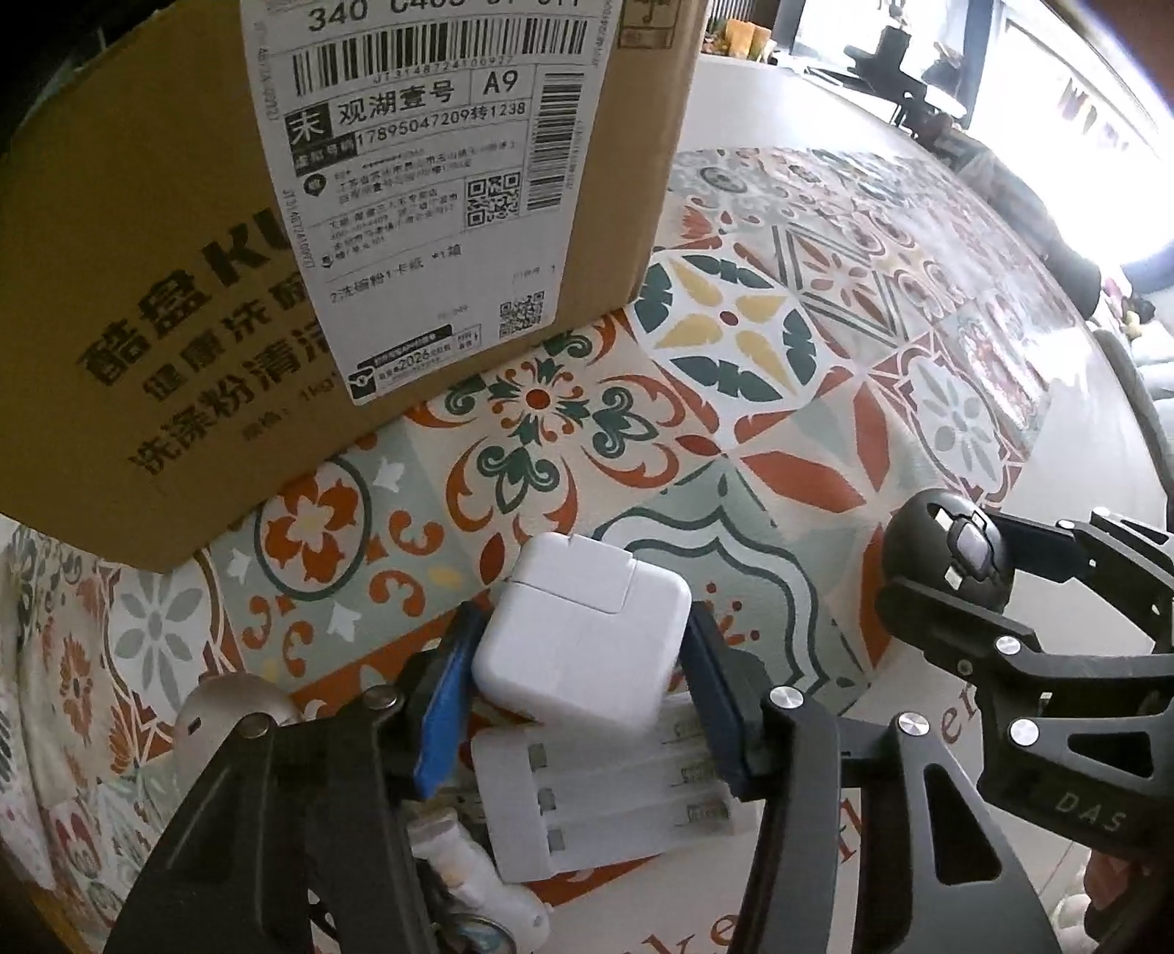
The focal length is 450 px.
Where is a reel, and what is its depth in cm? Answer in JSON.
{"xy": [947, 558], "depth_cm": 10.2}
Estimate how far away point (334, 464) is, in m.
0.14
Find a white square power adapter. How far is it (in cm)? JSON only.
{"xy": [588, 646], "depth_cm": 9.4}
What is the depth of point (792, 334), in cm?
17.8
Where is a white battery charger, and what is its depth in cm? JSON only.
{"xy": [610, 800], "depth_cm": 10.7}
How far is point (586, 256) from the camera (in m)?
0.13
